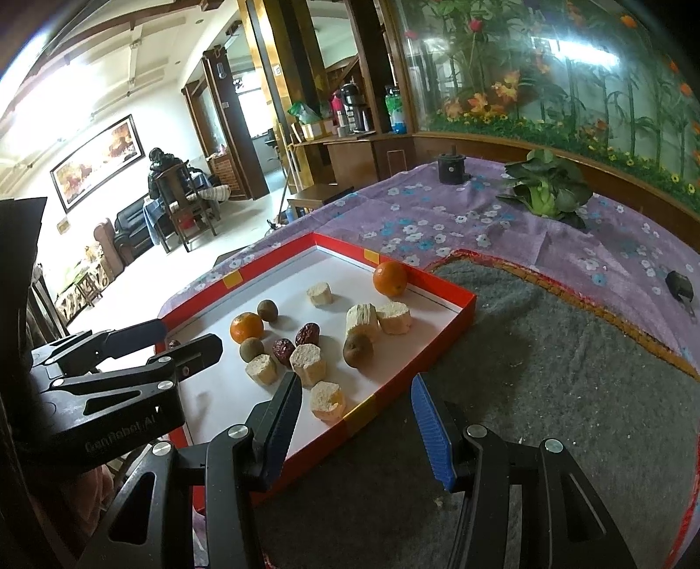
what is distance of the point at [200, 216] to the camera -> around 3009 millimeters
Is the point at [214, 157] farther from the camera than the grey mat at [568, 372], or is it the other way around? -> the point at [214, 157]
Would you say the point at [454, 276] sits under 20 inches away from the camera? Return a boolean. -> true
